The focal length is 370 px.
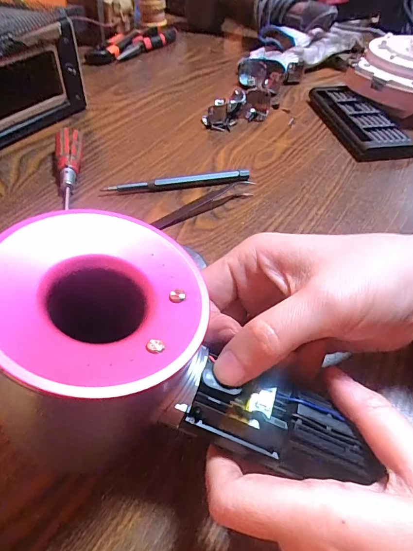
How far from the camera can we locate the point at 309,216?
32.5 cm

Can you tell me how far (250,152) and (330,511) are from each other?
350 mm

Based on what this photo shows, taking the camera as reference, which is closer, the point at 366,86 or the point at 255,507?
the point at 255,507

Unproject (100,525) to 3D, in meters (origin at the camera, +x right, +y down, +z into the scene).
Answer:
(-0.048, 0.112, 0.165)

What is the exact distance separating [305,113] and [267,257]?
377mm

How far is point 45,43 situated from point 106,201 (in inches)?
7.34

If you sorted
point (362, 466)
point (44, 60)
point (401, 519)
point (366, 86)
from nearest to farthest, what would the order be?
point (401, 519), point (362, 466), point (44, 60), point (366, 86)

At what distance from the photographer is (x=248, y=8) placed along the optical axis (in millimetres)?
612

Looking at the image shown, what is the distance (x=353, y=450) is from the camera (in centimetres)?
14.2

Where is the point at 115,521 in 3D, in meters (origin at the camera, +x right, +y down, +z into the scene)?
(-0.041, 0.111, 0.166)

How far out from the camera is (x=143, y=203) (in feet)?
1.08

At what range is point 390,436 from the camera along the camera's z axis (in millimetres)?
138

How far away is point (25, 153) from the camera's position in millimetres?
376

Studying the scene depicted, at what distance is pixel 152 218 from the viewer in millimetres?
320

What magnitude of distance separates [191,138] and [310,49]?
0.28m

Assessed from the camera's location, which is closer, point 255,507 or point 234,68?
point 255,507

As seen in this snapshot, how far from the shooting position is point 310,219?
322mm

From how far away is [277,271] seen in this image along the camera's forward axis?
15.9 centimetres

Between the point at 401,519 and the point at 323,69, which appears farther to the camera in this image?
the point at 323,69

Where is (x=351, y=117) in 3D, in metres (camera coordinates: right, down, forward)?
(0.170, -0.186, 0.432)

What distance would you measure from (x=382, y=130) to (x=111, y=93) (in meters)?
0.34

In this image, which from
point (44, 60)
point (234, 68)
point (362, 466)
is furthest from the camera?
point (234, 68)

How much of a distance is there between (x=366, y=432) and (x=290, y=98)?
466 millimetres
